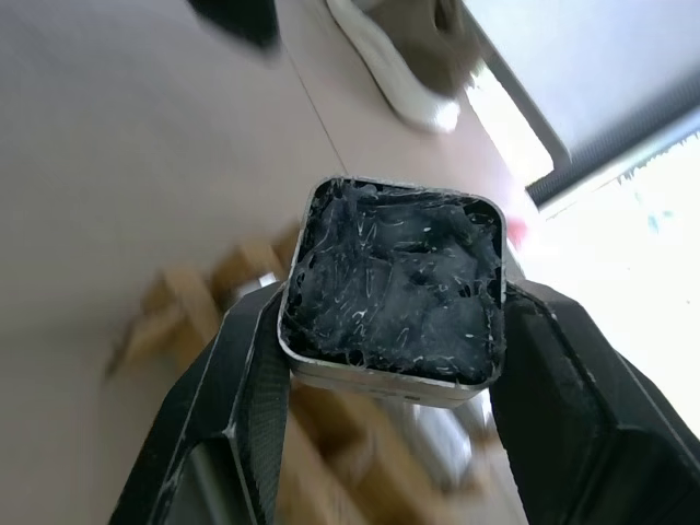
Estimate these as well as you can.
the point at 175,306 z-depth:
171 mm
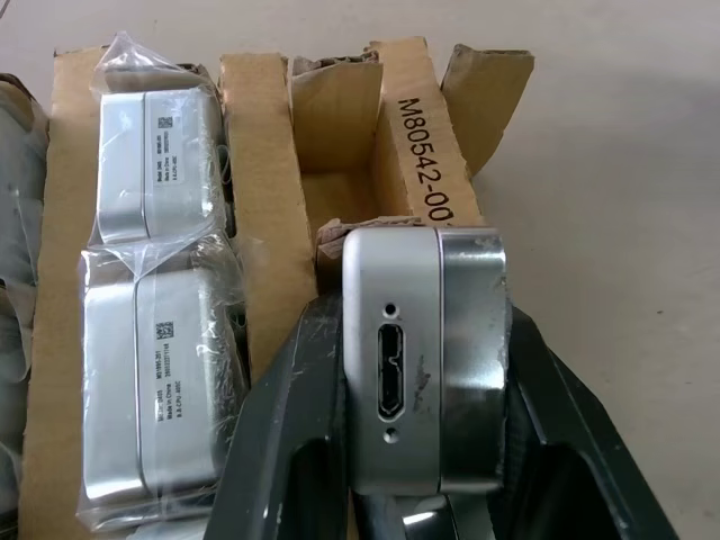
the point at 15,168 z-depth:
96 mm
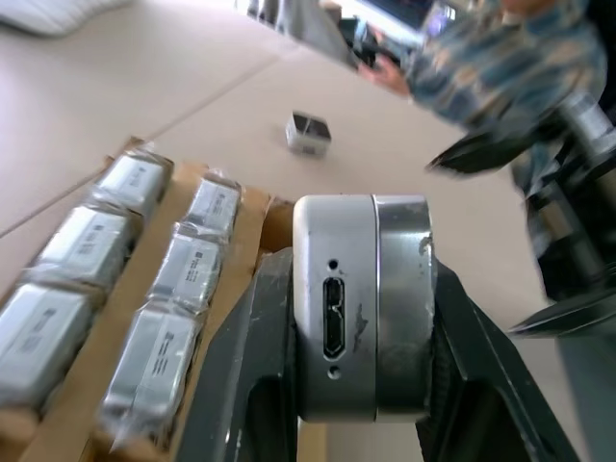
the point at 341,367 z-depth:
63 mm
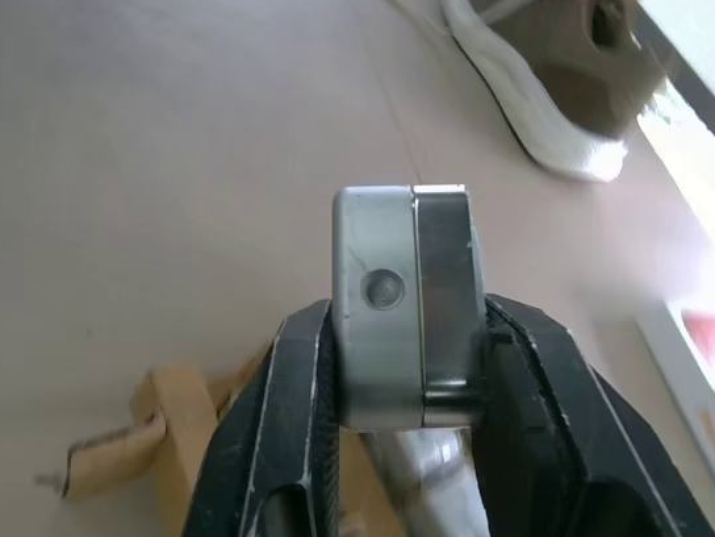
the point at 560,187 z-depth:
445 mm
